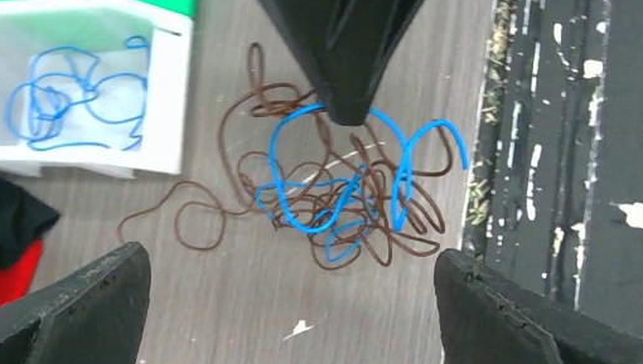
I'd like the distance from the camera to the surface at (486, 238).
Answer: Approx. 36.7cm
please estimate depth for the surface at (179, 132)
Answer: Approx. 39.6cm
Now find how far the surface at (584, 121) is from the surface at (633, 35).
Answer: Approx. 6.5cm
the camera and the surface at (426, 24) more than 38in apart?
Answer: No
